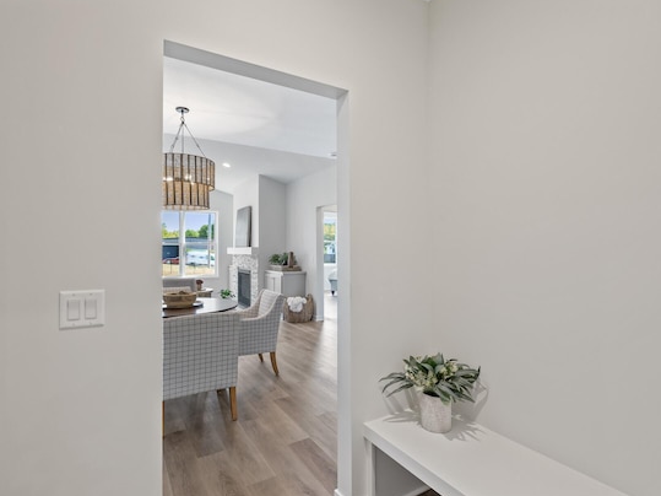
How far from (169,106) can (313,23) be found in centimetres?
248

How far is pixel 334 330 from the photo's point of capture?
5.75 meters

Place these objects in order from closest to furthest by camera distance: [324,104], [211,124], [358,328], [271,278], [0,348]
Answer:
[0,348] < [358,328] < [324,104] < [211,124] < [271,278]

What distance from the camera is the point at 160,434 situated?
4.06ft

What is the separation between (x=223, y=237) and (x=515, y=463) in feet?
26.8

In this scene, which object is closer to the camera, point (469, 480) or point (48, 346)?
point (48, 346)

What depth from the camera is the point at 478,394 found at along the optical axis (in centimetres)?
174

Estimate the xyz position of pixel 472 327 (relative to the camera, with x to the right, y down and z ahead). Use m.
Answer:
(0.70, 0.39, 1.76)

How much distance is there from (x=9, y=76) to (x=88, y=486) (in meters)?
1.29

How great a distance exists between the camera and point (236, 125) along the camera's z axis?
13.8 ft

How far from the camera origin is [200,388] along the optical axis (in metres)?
2.60

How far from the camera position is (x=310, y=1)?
5.28ft

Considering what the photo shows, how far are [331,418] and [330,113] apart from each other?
9.44ft

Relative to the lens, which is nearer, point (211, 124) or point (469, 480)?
point (469, 480)

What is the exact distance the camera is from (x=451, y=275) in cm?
186

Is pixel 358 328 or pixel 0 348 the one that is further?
pixel 358 328

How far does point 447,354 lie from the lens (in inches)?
74.1

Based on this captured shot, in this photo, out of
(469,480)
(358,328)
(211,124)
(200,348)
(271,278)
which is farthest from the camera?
(271,278)

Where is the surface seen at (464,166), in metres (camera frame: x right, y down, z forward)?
(0.66, -0.41, 1.79)

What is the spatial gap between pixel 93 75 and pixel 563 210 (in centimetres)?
174

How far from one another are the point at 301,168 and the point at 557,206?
546cm

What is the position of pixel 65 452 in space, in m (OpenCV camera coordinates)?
(-0.83, 0.64, 1.10)

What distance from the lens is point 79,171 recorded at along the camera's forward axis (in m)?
1.13
